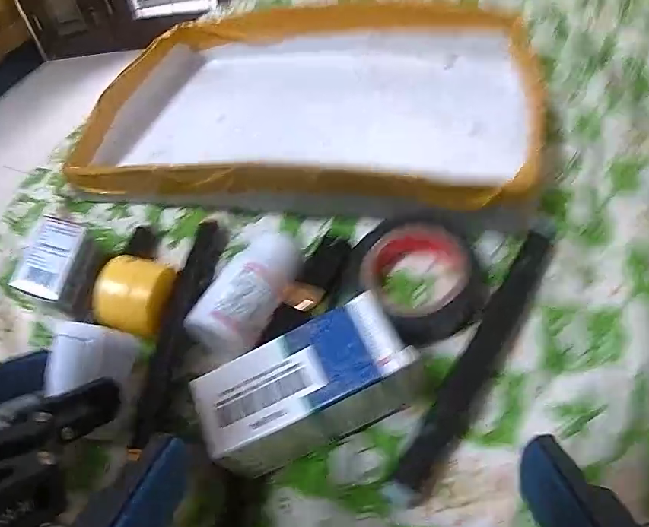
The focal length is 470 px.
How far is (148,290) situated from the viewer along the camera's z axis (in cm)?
21.7

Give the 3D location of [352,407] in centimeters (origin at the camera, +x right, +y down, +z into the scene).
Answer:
(1.0, 5.1, 16.0)

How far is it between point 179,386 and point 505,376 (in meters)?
0.149

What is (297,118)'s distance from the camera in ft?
1.046

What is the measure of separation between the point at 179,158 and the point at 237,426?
21.8 cm

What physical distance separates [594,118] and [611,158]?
0.037 m

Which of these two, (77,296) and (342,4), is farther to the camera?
(342,4)

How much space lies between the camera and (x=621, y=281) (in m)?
0.195

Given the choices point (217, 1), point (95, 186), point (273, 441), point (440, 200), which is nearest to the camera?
point (273, 441)

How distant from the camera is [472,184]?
20.1cm

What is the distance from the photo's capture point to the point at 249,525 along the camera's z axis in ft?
0.529

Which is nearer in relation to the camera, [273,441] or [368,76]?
[273,441]

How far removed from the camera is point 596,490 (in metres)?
0.073

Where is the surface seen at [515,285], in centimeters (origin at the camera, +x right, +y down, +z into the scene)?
(8.5, 0.9, 19.6)

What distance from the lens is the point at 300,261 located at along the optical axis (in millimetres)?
230

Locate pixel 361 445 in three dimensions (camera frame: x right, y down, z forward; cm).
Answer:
(1.4, 7.1, 17.4)

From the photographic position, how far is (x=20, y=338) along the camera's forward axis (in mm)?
239

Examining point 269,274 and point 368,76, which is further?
point 368,76

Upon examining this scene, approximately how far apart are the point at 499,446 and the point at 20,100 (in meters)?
2.618

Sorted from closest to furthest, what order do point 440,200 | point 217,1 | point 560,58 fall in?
point 440,200 < point 560,58 < point 217,1

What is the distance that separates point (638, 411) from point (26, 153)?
1.931 m

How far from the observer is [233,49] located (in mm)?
385

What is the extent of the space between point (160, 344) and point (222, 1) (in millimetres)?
1638
